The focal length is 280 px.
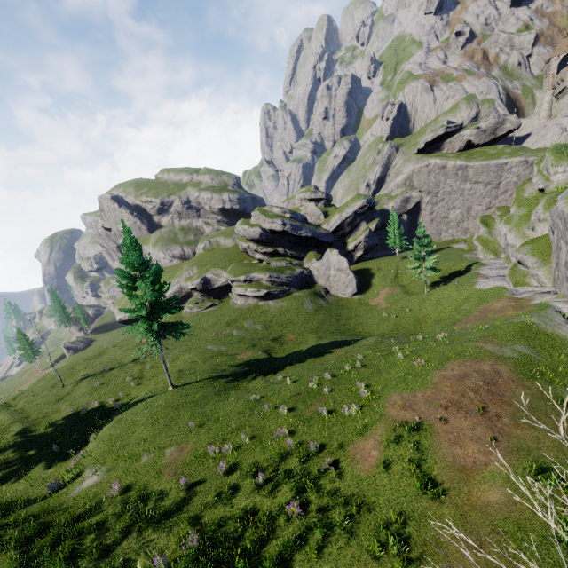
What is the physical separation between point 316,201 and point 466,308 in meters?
40.7

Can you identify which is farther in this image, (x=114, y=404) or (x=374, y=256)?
(x=374, y=256)

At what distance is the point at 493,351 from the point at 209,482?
748 inches

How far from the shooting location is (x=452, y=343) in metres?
22.4

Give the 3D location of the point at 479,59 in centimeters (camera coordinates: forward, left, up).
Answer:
(7844, -5405, 6214)

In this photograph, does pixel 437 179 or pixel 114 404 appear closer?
pixel 114 404

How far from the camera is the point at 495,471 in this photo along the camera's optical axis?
11383 mm

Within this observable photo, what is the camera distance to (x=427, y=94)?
254ft

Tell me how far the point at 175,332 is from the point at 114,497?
40.2ft

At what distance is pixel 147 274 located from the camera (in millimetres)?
23828

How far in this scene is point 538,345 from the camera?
18703 millimetres

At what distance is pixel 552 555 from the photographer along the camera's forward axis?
8383 millimetres

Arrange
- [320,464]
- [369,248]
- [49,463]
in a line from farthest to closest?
[369,248], [49,463], [320,464]

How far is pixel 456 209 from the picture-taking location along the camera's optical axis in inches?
2314

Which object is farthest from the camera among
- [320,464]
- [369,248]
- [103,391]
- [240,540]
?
[369,248]

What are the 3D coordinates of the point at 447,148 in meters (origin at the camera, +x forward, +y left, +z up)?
(60.50, -34.88, 28.83)

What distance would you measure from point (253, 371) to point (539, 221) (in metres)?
37.2

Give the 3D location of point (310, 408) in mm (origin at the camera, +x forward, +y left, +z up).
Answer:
(19266, -1776, -8459)

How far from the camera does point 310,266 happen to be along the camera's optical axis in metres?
54.2

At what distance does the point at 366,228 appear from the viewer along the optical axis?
57.5 meters

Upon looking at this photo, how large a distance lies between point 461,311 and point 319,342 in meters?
17.0

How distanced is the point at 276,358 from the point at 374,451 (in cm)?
1824

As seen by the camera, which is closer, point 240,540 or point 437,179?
point 240,540
